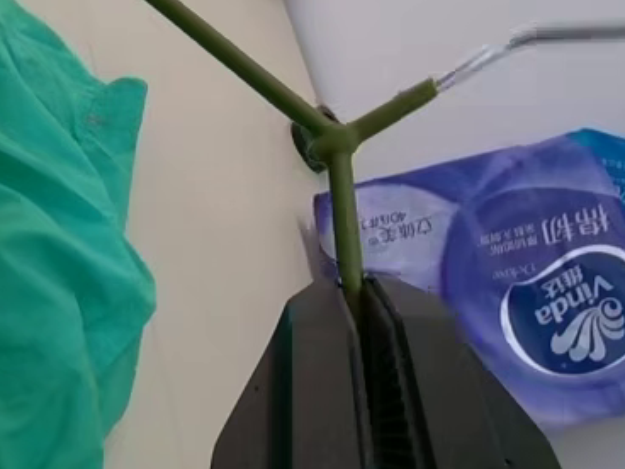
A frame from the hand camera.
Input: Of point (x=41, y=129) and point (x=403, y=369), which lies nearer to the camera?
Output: point (x=403, y=369)
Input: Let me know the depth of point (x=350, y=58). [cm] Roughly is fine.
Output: 78
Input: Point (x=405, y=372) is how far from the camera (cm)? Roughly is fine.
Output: 7
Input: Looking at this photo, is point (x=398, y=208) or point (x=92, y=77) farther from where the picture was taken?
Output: point (x=398, y=208)
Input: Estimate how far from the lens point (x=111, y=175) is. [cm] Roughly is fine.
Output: 36
